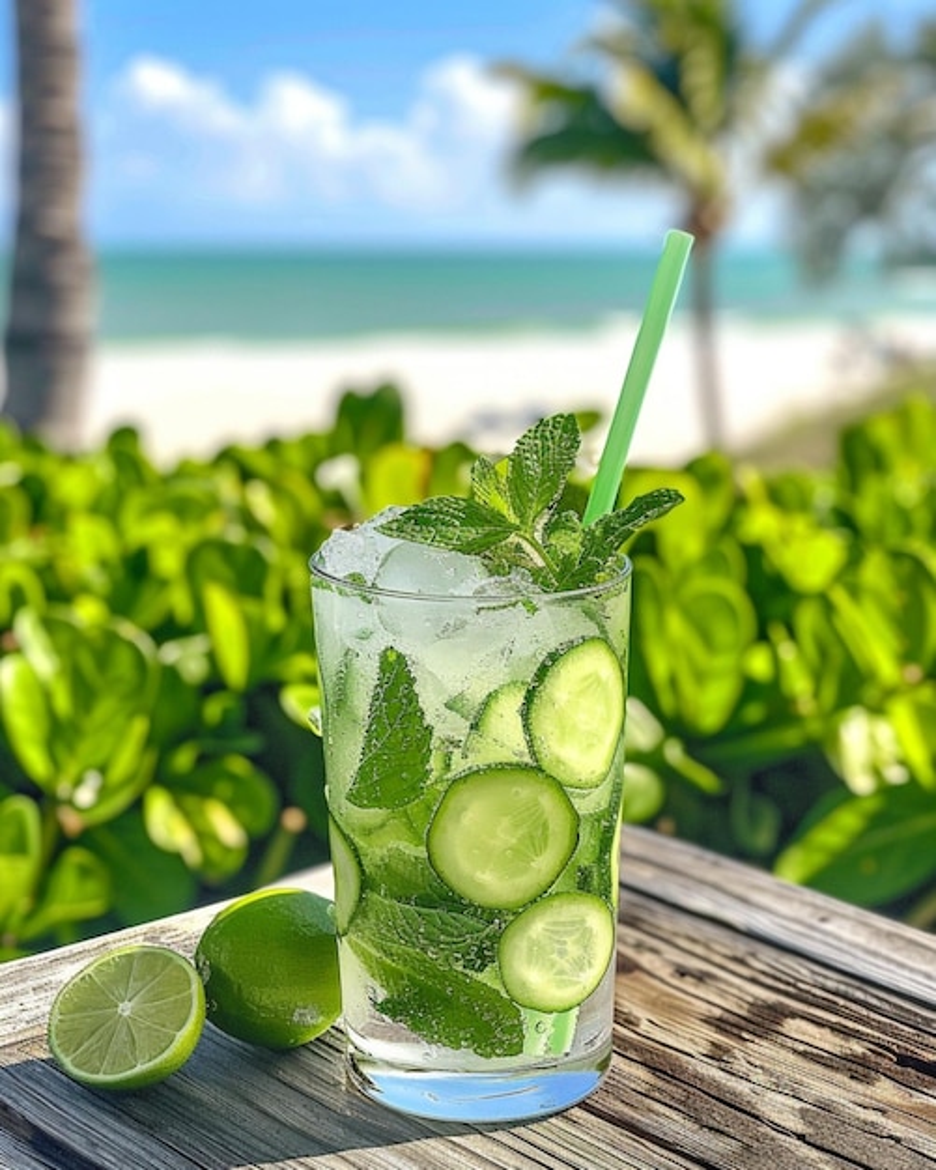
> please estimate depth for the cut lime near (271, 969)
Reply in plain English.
That's 649 mm.
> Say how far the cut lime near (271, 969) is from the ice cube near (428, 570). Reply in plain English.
Somewhere around 125 mm.
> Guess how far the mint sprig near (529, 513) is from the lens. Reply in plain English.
613 mm from the camera.
